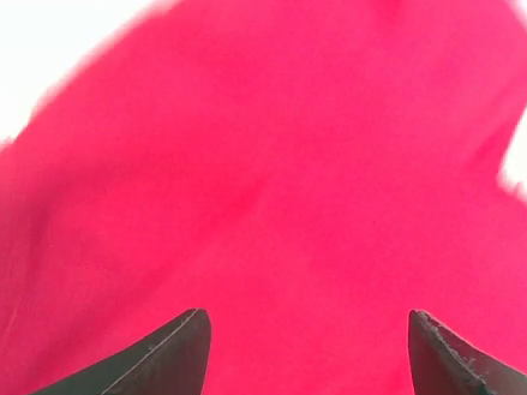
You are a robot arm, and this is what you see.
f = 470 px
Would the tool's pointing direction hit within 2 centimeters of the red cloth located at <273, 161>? No.
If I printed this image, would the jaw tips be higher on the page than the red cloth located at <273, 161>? No.
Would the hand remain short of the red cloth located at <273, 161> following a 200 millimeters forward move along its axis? No.
